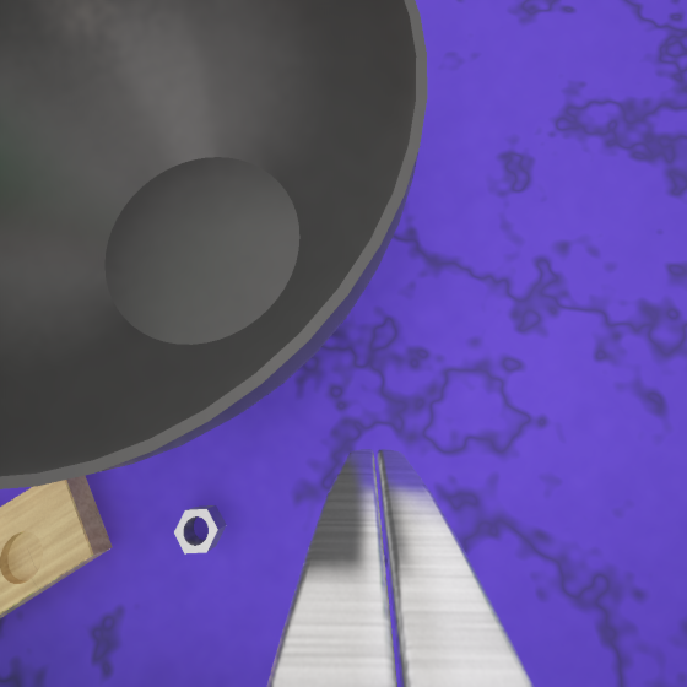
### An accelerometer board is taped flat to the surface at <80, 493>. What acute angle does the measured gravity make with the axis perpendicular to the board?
Roughly 90 degrees

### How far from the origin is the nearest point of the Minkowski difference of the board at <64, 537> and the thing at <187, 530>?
Roughly 1.3 inches

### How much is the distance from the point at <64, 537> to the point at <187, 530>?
Roughly 2.0 inches

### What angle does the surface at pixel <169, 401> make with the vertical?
Roughly 37 degrees

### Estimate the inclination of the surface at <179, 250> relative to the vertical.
Roughly 90 degrees

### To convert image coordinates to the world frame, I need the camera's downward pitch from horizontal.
Roughly 75 degrees

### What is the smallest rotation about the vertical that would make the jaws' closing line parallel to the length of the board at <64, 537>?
Roughly 32 degrees

